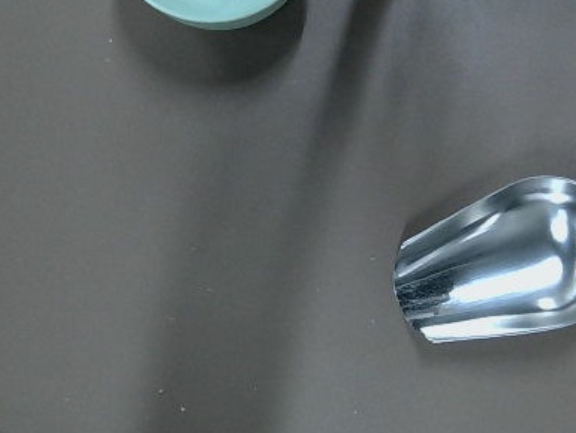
In this image, the depth of the spot at pixel <68, 9> is roughly 518 mm.
In this image, the depth of the spot at pixel <292, 274> is roughly 478 mm.
In this image, the depth of the spot at pixel <478, 270> is roughly 448 mm.
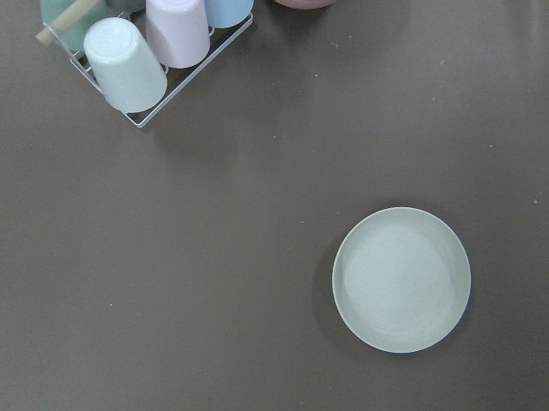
In this image, the depth of the spot at pixel <145, 367> is roughly 511 mm.
In this image, the depth of the spot at pixel <12, 276> is roughly 506 mm.
In this image, the depth of the spot at pixel <312, 83> is roughly 574 mm.
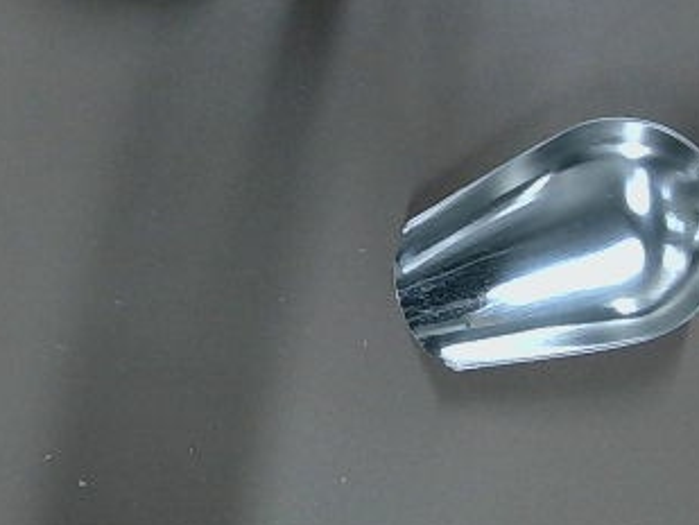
In this image, the depth of the spot at pixel <299, 75> is roughly 493 mm.
In this image, the depth of the spot at pixel <421, 478> is roughly 473 mm.
In this image, the depth of the spot at pixel <159, 198> is roughly 489 mm.
